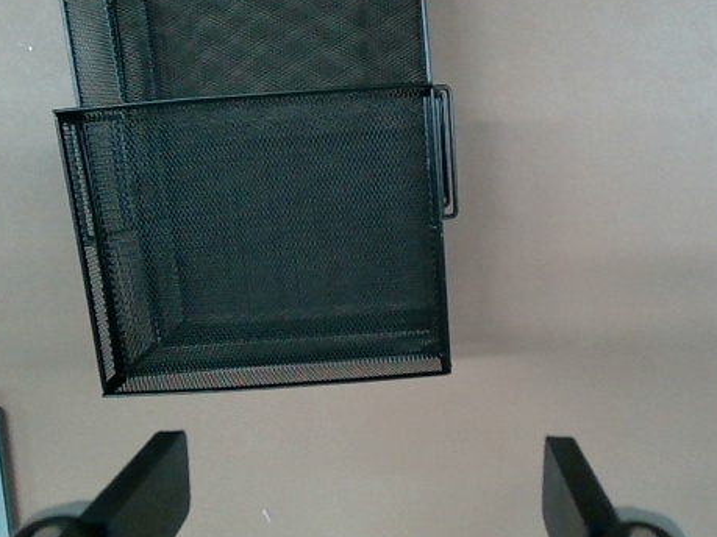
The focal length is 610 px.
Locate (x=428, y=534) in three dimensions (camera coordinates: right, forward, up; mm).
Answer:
(72, 617, -266)

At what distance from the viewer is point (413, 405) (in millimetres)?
589

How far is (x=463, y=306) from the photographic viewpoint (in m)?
0.56

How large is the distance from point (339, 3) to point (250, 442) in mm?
420

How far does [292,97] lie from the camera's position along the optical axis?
1.323 ft

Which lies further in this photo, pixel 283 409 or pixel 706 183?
pixel 283 409

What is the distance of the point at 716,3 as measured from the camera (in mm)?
484

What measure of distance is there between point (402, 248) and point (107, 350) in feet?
0.82

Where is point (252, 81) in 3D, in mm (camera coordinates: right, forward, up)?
(-93, 534, 165)

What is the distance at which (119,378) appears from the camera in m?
0.45

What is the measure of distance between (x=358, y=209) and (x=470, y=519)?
1.082 feet

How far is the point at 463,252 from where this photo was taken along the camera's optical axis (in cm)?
55.2

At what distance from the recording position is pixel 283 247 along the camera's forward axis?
21.86 inches

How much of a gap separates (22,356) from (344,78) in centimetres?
40.7

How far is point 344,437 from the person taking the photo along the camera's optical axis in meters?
0.60

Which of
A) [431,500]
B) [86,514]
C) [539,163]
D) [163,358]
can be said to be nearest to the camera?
[86,514]

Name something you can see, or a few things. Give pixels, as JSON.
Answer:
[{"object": "black two-tier mesh basket", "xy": [267, 152]}]

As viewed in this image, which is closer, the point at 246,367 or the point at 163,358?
the point at 246,367
